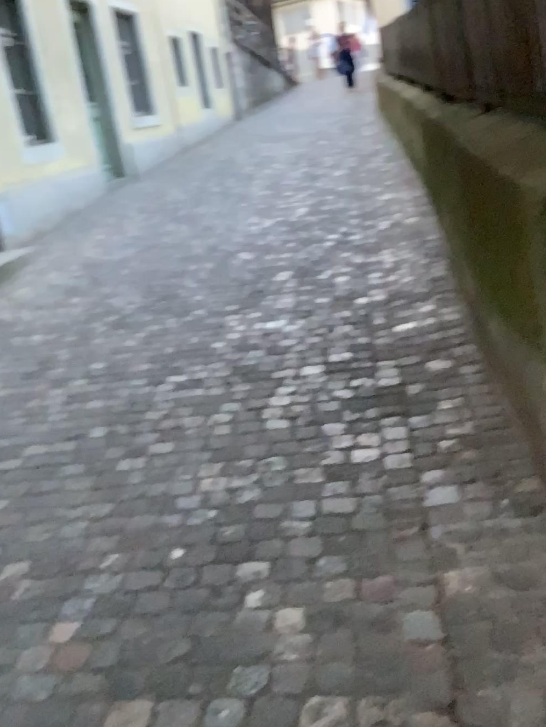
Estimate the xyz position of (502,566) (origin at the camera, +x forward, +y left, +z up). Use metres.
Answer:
(2.22, -0.57, -0.51)

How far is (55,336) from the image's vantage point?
187 inches

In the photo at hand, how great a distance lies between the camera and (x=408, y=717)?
182 centimetres

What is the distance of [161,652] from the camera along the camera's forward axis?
212 centimetres

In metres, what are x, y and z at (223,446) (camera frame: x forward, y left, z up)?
(3.15, 0.18, -0.30)

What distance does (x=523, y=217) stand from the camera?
217cm

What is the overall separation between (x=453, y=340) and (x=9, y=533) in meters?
1.95

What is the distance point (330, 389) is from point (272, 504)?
85 centimetres

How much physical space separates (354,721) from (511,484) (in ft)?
3.22

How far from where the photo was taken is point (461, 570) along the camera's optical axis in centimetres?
224

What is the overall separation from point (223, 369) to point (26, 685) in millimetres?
1971

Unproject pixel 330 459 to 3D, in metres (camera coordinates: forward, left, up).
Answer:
(2.94, -0.19, -0.32)

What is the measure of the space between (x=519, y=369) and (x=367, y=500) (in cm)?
59

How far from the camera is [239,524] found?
264 centimetres

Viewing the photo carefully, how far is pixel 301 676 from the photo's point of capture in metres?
1.97

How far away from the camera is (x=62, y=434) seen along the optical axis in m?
3.45

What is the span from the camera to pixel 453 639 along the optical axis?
6.59ft
